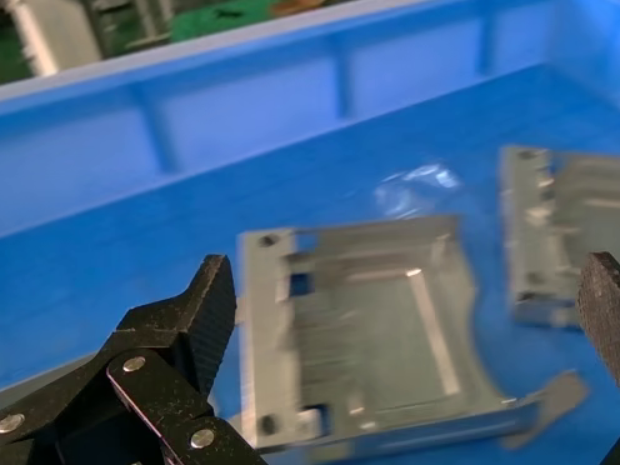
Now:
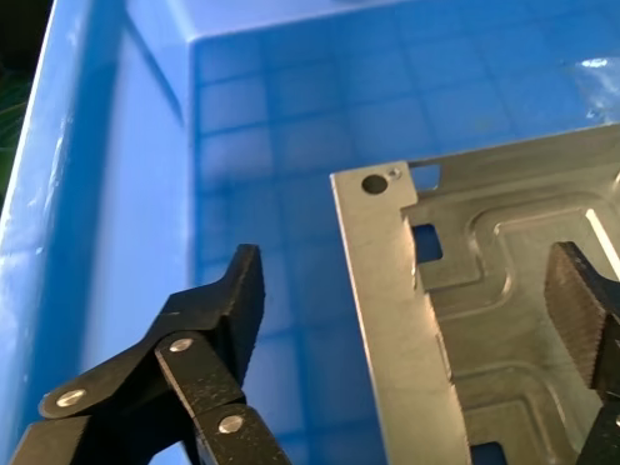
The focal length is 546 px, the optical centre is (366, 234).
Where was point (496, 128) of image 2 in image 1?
[72, 344]
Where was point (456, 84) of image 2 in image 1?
[44, 307]
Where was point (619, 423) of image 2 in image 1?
on the gripper
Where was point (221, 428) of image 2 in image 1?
on the gripper
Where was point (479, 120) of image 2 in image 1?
[58, 339]
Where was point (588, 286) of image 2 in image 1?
on the gripper
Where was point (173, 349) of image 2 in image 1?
on the gripper
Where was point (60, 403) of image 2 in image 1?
on the gripper
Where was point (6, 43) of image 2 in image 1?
out of view
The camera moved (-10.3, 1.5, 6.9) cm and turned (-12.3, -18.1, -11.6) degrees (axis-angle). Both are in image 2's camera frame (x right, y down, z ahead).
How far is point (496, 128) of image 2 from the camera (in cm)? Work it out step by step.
Match in image 1: (72, 344)
Lens distortion: small
With the camera's turn undone = (72, 344) rotated by (12.3, 18.1, 11.6) degrees = (266, 182)
Disparity in x = 266 − 496 = -230 px
Pixels from centre = 266 − 366 = -100 px
Depth = (focal length × move right − pixels from centre × move ahead) / disparity = (546 × (-10.3) − (-100) × 6.9) / (-230) = (-5623.8 − (-690)) / (-230) = -4933.8 / (-230) = 21.5 cm
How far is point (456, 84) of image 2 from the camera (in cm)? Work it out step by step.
Match in image 1: (44, 307)
Lens distortion: small
With the camera's turn undone = (44, 307) rotated by (12.3, 18.1, 11.6) degrees = (248, 145)
Disparity in x = 248 − 456 = -208 px
Pixels from centre = 248 − 366 = -118 px
Depth = (focal length × move right − pixels from centre × move ahead) / disparity = (546 × (-10.3) − (-118) × 6.9) / (-208) = (-5623.8 − (-814.2)) / (-208) = -4809.6 / (-208) = 23.1 cm
